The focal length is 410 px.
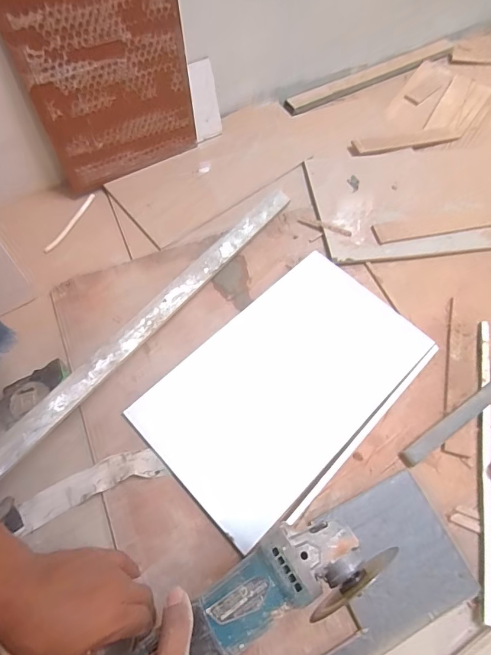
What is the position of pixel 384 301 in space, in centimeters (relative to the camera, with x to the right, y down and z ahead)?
(21.8, -4.0, 64.1)

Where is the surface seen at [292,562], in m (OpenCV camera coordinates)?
(0.041, 0.204, 0.355)

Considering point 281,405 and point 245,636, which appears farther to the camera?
point 281,405

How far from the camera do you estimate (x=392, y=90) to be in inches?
36.21

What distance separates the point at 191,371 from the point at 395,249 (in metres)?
0.391

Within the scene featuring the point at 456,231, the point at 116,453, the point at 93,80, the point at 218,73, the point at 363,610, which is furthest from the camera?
the point at 218,73

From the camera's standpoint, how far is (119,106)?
64.9 centimetres

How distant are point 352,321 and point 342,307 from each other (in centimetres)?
2.6

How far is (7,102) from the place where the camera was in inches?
22.93

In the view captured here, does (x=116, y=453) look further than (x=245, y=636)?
Yes

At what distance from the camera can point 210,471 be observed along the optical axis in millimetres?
537

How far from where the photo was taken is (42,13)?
0.514 metres

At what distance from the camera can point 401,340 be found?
0.607m

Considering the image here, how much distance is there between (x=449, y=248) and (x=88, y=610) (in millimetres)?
687

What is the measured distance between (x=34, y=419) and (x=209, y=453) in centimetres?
22.4

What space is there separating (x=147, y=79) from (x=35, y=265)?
345 millimetres

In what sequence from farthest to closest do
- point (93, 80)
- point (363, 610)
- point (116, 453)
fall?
point (93, 80), point (116, 453), point (363, 610)

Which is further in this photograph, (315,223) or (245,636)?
(315,223)

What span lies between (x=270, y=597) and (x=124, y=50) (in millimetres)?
708

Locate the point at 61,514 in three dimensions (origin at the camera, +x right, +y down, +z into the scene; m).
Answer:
(-0.229, 0.232, 0.507)

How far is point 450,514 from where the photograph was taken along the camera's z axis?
20.21 inches

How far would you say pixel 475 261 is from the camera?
67.4cm

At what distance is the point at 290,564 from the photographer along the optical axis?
1.162 ft
